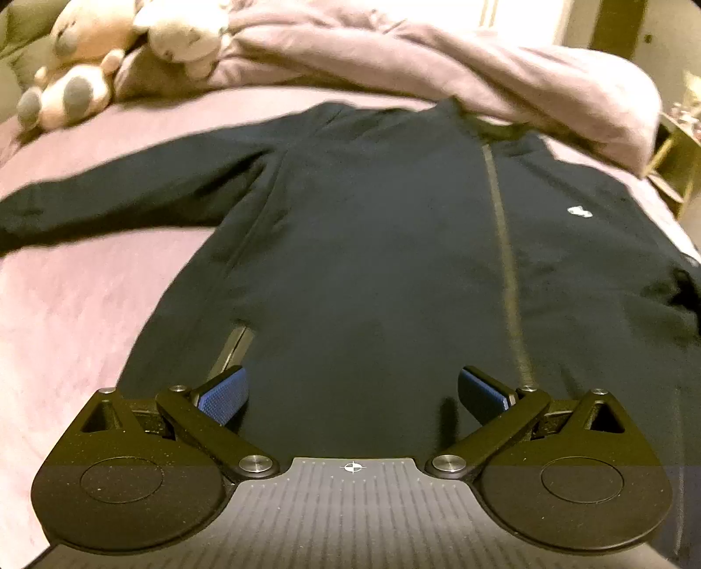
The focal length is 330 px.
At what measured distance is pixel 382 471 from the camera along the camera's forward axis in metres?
0.061

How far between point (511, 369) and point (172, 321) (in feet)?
0.632

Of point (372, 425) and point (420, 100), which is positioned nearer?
point (372, 425)

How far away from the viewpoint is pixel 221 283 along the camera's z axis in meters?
0.183

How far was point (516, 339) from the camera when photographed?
18.7cm

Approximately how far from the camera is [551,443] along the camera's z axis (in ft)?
0.198

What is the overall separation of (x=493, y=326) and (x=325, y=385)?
0.111 metres

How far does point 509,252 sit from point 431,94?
1.435 feet

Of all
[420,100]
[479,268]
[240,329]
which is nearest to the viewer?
[240,329]

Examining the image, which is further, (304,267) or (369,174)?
(369,174)

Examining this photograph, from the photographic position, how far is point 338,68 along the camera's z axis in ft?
1.692

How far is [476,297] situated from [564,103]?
55.0 centimetres

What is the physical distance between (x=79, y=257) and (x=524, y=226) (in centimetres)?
41.0

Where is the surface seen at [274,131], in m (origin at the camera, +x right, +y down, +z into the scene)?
(-0.082, -0.171, 0.317)

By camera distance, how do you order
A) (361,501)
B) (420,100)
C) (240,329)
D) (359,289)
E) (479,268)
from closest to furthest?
(361,501)
(240,329)
(359,289)
(479,268)
(420,100)

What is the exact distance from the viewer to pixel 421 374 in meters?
0.165

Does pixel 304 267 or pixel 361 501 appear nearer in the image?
pixel 361 501

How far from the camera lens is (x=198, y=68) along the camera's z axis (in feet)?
1.649

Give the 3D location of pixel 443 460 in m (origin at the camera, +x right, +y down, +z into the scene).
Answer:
(0.020, 0.037, 0.062)

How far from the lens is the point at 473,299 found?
20.6cm

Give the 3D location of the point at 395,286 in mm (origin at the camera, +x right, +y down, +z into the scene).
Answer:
(28, -3, 204)

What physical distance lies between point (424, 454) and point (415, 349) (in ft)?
0.190

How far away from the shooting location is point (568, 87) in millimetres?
428
